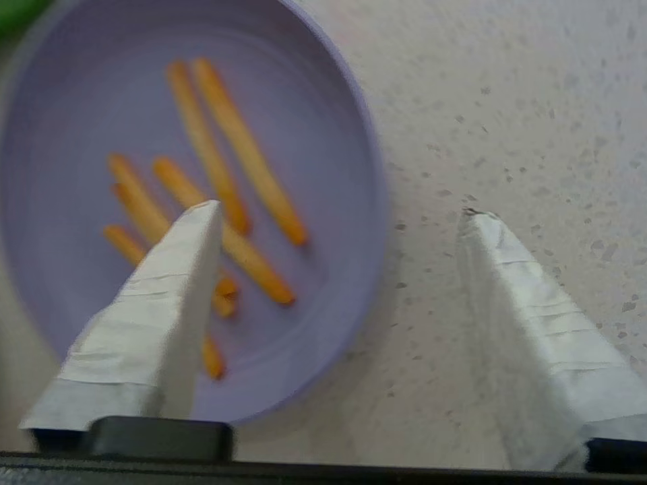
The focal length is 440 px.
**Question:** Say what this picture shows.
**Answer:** A gripper with two white-wrapped fingers is held over a light countertop and a purple plate of what look like French fries.

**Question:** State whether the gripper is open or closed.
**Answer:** The gripper is open.

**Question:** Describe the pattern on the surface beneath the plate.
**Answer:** Small scattered speckles

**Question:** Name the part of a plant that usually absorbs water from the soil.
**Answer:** The roots usually absorb water from the soil.

**Question:** What's the z-distance of the surface at (402, 249) from the camera (mm)?
**Answer:** 192 millimetres.

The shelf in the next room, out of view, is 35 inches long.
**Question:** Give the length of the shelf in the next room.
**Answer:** The shelf is 35 inches long.

